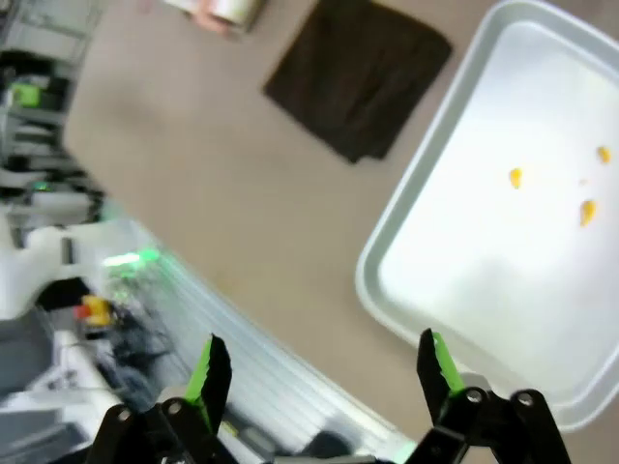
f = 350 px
Question: Guess how far point <440, 288> is from the lens.
Answer: 324mm

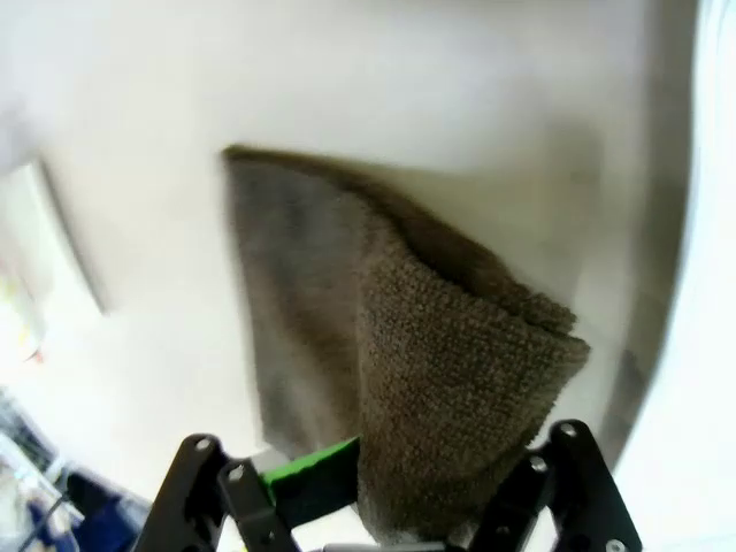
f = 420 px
Question: Guess how far point <136, 37> is from the lens.
Answer: 130mm

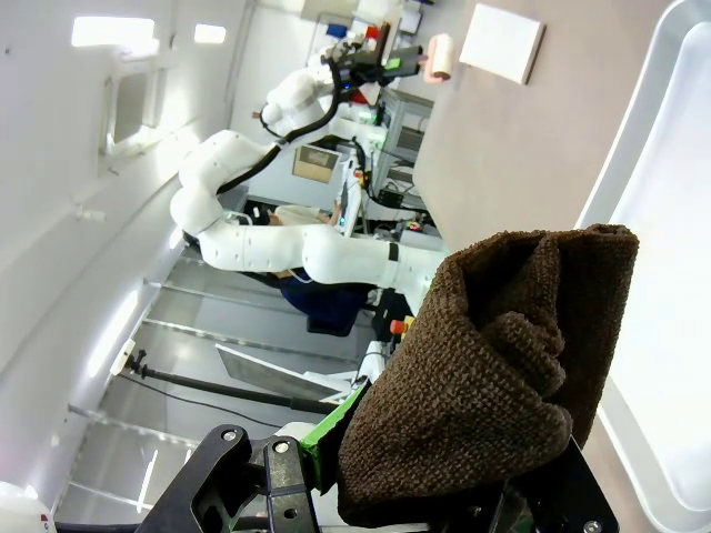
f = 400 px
Question: Guess how far point <98, 409> is from the lens.
Answer: 2733mm

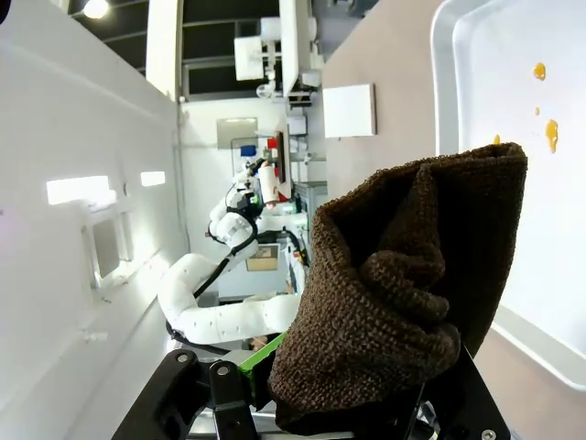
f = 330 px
Question: Guess how far point <103, 106> is from the lens.
Answer: 2751mm

